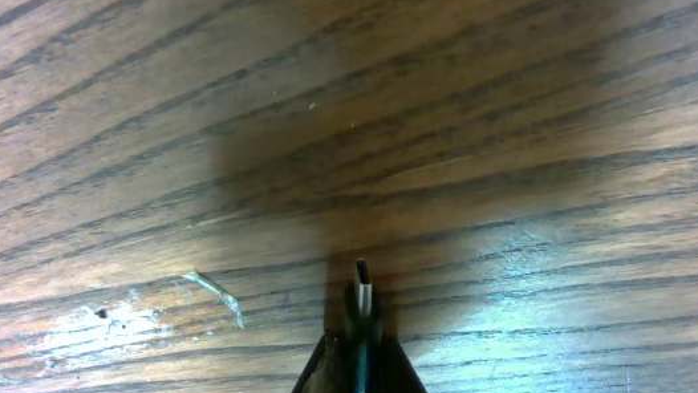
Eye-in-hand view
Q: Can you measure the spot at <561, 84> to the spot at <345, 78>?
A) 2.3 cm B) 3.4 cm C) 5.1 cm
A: B
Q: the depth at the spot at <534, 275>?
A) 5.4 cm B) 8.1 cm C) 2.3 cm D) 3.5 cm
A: B
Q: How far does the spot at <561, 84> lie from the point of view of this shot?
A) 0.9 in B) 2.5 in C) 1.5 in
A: B
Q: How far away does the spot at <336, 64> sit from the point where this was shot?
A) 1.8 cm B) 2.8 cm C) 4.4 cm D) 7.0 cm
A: D
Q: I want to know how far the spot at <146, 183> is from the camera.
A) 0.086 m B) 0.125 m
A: A
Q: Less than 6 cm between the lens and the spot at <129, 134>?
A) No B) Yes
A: A
